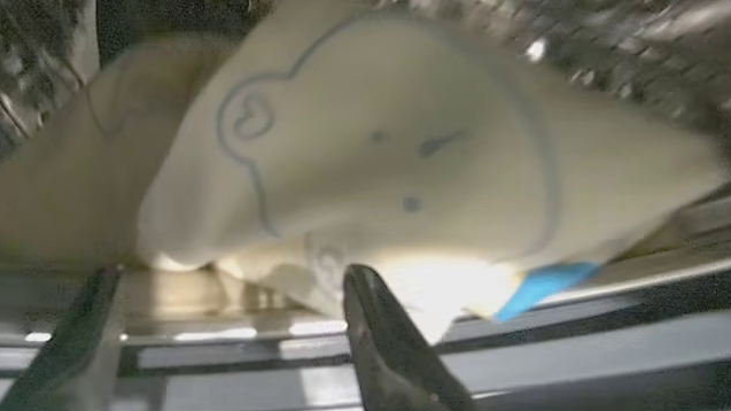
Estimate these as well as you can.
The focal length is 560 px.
the spot at pixel <534, 388> depth value = 137 mm
the spot at pixel <554, 364> depth (from camera) = 144 mm
d(the spot at pixel <554, 364>, the spot at pixel <589, 377>) = 8 mm
range the spot at pixel <560, 355> to the spot at pixel <522, 340> = 12 mm
depth of the spot at pixel <522, 340> = 140 mm
the spot at pixel <589, 377> z-depth = 144 mm
the spot at pixel <560, 355> depth value = 146 mm
